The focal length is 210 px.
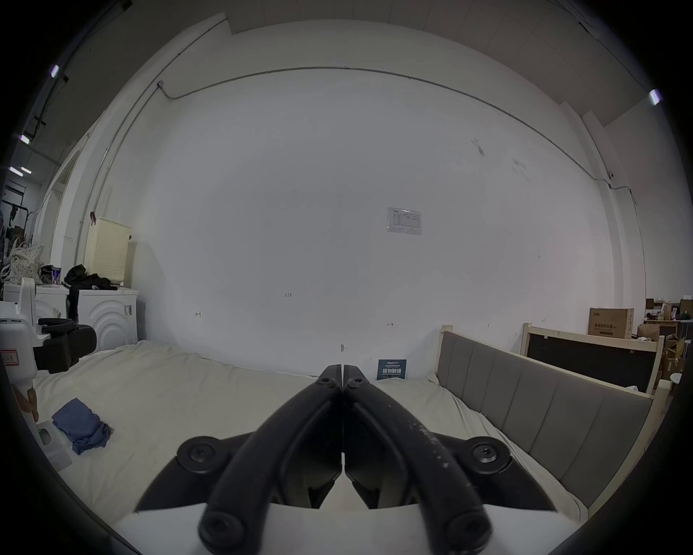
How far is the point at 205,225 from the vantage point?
46.08 inches

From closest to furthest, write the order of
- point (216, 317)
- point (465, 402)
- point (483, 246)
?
point (465, 402) → point (216, 317) → point (483, 246)

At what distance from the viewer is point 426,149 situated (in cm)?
126.4

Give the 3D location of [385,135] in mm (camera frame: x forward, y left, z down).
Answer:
(1254, -283, -1050)

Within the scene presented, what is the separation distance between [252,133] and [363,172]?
0.94 meters

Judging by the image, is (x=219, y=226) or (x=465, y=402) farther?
(x=219, y=226)

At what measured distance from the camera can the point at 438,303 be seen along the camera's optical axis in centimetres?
119.2

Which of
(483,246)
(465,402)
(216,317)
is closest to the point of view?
(465,402)

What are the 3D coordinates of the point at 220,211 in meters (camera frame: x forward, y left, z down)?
(1.180, 0.864, -0.458)

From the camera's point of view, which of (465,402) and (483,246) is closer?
(465,402)

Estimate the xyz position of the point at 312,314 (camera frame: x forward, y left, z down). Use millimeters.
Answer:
(1160, 197, 207)

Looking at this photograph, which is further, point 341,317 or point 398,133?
point 398,133

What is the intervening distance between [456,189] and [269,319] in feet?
5.03

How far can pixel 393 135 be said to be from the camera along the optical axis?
1258 mm

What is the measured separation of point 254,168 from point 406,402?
166.1 cm

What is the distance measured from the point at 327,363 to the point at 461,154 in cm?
182.7

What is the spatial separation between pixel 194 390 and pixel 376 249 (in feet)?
3.96

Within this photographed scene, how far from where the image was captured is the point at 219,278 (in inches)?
45.38

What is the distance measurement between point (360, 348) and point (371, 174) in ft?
3.59

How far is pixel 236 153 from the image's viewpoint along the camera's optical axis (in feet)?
3.96

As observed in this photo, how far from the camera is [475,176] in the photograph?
50.03 inches

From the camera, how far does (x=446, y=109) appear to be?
130.8cm

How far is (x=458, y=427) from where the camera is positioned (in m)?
0.55
